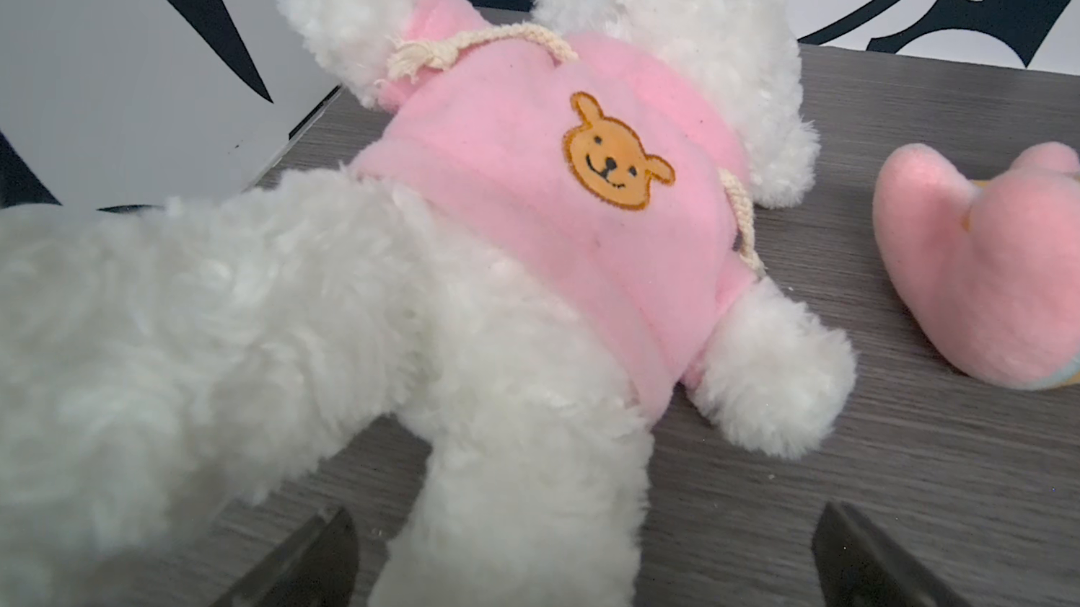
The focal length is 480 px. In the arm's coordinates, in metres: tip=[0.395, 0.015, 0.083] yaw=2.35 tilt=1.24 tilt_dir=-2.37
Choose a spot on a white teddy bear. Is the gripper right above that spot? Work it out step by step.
White teddy bear: pixel (494, 285)
Where the gripper would land: (578, 539)
Error right in the image ≈ -0.019 m
Error up in the image ≈ 0.044 m
Image right, in the arm's axes = (cos(yaw), sin(yaw)) = (cos(2.35), sin(2.35)) = (-0.703, 0.711)
Image up, in the arm's axes = (-sin(yaw), cos(yaw)) = (-0.711, -0.703)
Move = error right × image right + error up × image up = -0.019 × (-0.703, 0.711) + 0.044 × (-0.711, -0.703) = (-0.018, -0.044) m
Target = tip + move = (0.395, 0.015) + (-0.018, -0.044) = (0.377, -0.029) m
Distance to move = √((-0.018)² + (-0.044)²) = 0.048 m
Lined up (within 0.02 m)? 0.048 ≥ 0.02, so no
